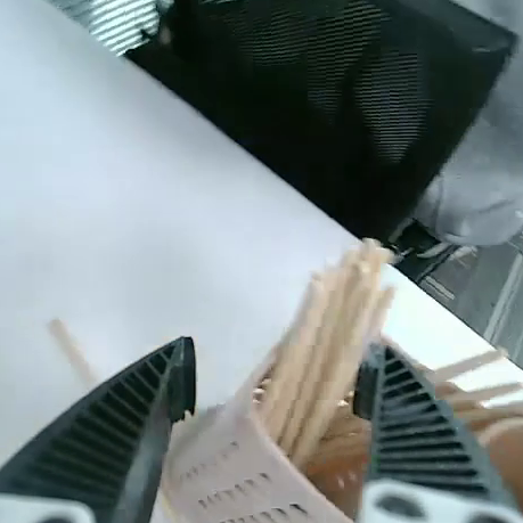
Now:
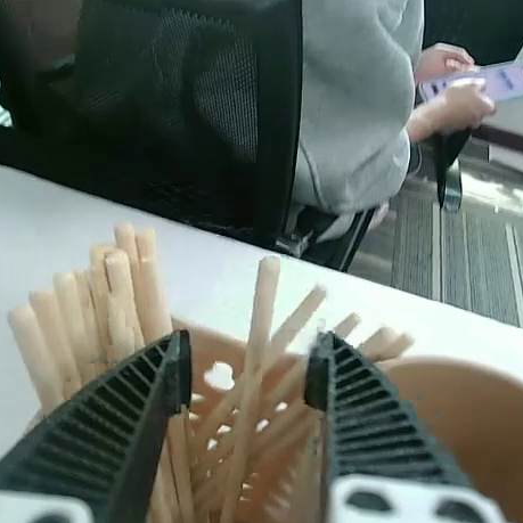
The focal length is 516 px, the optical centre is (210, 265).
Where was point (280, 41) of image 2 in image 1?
[478, 75]
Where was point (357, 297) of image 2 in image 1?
[440, 331]
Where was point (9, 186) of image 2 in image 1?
[165, 111]
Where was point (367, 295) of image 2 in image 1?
[450, 333]
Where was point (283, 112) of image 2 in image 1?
[444, 135]
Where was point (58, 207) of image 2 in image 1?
[202, 147]
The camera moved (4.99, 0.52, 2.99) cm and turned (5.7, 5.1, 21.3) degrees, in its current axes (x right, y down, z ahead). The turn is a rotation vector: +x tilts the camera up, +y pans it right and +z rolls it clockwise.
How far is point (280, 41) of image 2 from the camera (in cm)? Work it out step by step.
Match in image 1: (478, 75)
Lens distortion: small
Without the rotation = (478, 75) rotated by (-5.7, -5.1, -21.3) degrees = (344, 66)
Disparity in x = 344 - 280 = 64 px
Pixels from centre = 344 - 210 = 134 px
Depth = (focal length · move right - pixels from centre · move ahead) / disparity = (516 · 4.99 - 134 · 2.99) / 64 = (2574.84 - 400.66) / 64 = 2174.18 / 64 = 34.0 cm
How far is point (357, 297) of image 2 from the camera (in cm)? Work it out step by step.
Match in image 1: (440, 331)
Lens distortion: small
Without the rotation = (440, 331) rotated by (-5.7, -5.1, -21.3) degrees = (407, 301)
Disparity in x = 407 - 357 = 50 px
Pixels from centre = 407 - 210 = 197 px
Depth = (focal length · move right - pixels from centre · move ahead) / disparity = (516 · 4.99 - 197 · 2.99) / 50 = (2574.84 - 589.03) / 50 = 1985.81 / 50 = 39.7 cm
